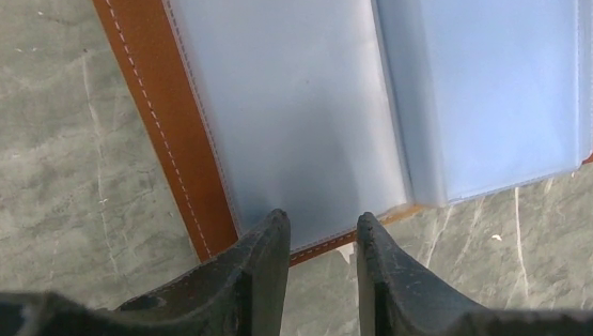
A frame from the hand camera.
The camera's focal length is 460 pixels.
**What's the z-distance of the spot at (x=371, y=218) from the camera?
(A) 0.263 m
(B) 0.066 m
(C) 0.525 m
(D) 0.131 m**
D

**the depth at the spot at (x=305, y=17)?
(A) 0.129 m
(B) 0.081 m**
A

**the depth at the spot at (x=590, y=290)?
(A) 0.115 m
(B) 0.226 m**
B

**Guess how far the spot at (x=144, y=208) is from the lens.
(A) 0.143 m
(B) 0.690 m
(C) 1.515 m
(D) 0.314 m**
A

**Please report the distance between the lens and the spot at (x=465, y=25).
(A) 0.089 m
(B) 0.136 m
(C) 0.206 m**
B

**depth of the spot at (x=446, y=131)
(A) 1.330 m
(B) 0.639 m
(C) 0.307 m
(D) 0.147 m**
D

**Does the spot at (x=1, y=276) fall at a range of less than 0.061 m from the camera?
(A) Yes
(B) No**
B

